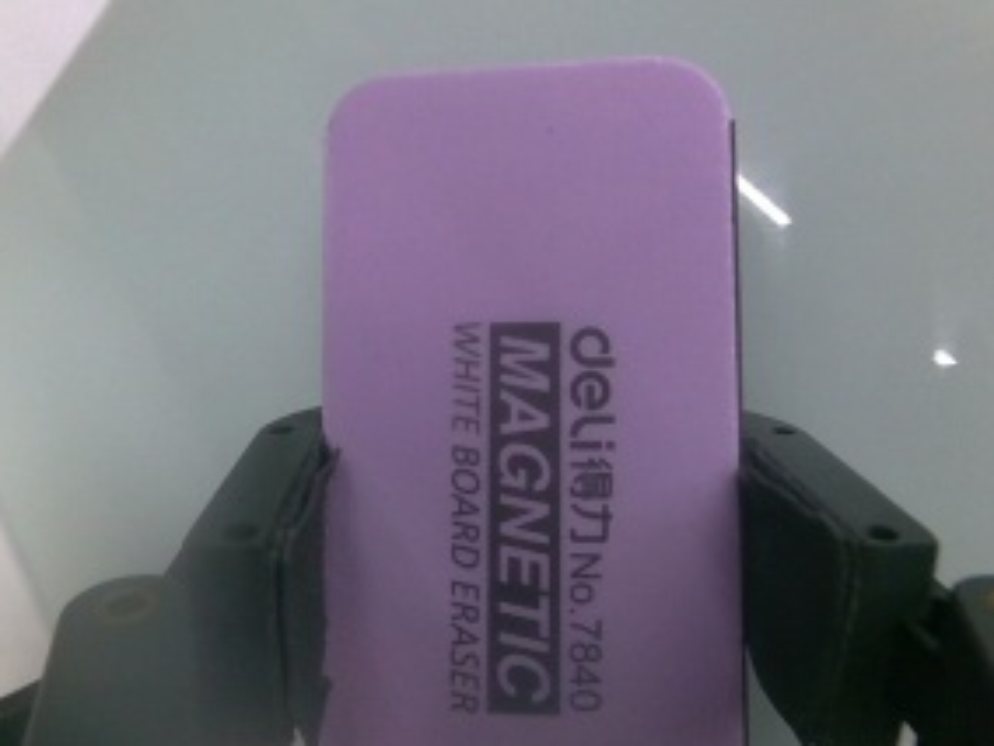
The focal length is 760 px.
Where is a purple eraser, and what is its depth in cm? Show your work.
Location: (533, 635)
Opposite edges: (341, 450), (736, 450)
Size in the image = 736 - 341 = 395 px
Physical size ≈ 4.5 cm
Distance = focal length * physical size / size in the image = 760 * 4.5 / 395 = 8.7 cm
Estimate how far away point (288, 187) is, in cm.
15.1
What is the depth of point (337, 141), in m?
0.09
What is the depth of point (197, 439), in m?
0.16
